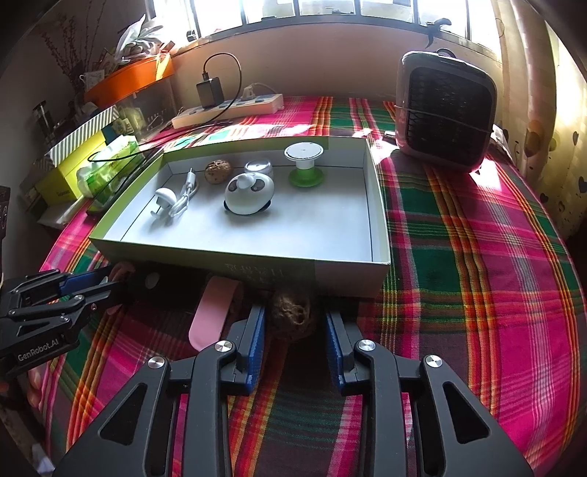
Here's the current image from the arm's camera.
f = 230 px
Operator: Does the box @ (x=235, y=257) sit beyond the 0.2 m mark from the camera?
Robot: No.
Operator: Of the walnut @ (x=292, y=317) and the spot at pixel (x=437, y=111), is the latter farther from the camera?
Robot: Yes.
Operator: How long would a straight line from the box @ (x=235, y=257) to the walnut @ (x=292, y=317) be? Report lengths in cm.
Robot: They're about 4 cm apart.
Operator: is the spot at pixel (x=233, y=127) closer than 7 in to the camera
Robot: No.
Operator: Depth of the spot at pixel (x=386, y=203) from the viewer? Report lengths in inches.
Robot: Somewhere near 7 in.
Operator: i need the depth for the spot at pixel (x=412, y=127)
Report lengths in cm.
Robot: Estimated at 19 cm.
